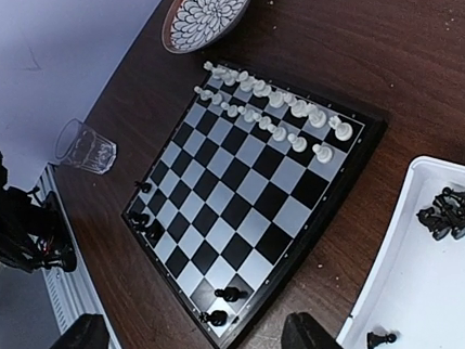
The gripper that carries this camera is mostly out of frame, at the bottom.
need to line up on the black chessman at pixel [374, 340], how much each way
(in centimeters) 14.7cm right; 15.8cm down
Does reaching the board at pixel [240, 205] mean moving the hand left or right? right
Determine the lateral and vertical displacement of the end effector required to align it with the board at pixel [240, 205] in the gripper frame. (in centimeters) 5.3cm right; 13.7cm down
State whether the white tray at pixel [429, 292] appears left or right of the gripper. right
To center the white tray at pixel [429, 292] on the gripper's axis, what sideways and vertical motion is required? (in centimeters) 18.7cm right; 11.6cm down
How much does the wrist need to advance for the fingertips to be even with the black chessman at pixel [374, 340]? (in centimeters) 9.2cm
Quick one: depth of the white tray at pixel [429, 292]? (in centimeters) 22.9cm
